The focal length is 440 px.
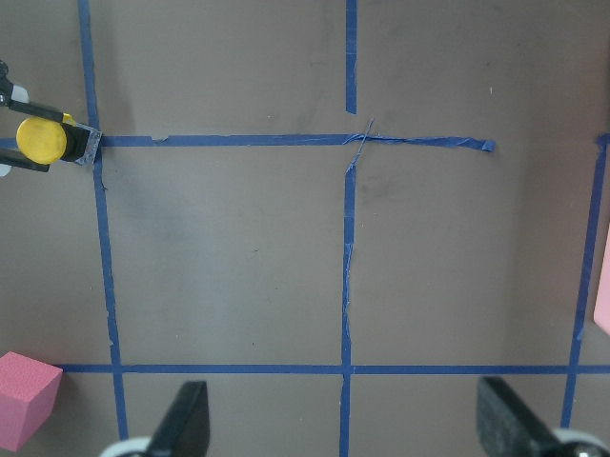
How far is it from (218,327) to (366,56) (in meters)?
0.301

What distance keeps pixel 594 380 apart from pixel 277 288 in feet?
1.125

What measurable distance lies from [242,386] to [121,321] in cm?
14.3

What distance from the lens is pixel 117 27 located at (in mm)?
399

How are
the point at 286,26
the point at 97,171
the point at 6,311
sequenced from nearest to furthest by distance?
the point at 286,26 → the point at 97,171 → the point at 6,311

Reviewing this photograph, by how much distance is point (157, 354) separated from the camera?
1.521ft

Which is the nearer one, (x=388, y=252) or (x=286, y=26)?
(x=286, y=26)

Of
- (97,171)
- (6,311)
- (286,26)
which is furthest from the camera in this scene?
(6,311)

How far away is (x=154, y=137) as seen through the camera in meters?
0.419

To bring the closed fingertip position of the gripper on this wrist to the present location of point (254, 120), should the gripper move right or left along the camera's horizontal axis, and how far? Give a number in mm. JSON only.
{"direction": "left", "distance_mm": 61}

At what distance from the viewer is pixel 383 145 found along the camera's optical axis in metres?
0.415

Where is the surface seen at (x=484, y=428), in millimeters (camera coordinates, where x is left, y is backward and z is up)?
(-56, -139, -63)

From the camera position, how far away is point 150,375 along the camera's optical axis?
0.468 meters

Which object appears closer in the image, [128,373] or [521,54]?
[521,54]

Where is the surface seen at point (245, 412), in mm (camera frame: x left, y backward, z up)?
(65, -475, -196)

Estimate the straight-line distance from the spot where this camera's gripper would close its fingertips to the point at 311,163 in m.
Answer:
0.287

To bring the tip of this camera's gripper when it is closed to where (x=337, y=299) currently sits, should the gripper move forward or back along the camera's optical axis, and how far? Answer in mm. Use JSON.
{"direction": "forward", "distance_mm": 287}

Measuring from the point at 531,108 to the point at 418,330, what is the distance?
0.239 meters

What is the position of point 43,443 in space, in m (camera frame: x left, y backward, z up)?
(0.292, -0.488, -0.237)

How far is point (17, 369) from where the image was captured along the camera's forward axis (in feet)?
1.453

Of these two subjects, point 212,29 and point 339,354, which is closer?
point 212,29

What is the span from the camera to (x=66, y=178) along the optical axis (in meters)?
0.428

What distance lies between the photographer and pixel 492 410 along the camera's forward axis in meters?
0.133

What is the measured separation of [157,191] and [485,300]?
0.342 m

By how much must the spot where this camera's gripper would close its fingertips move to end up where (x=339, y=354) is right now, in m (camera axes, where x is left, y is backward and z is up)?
(-0.023, -0.299, -0.072)

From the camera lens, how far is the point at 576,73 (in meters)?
0.399

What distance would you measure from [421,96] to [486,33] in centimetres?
7.7
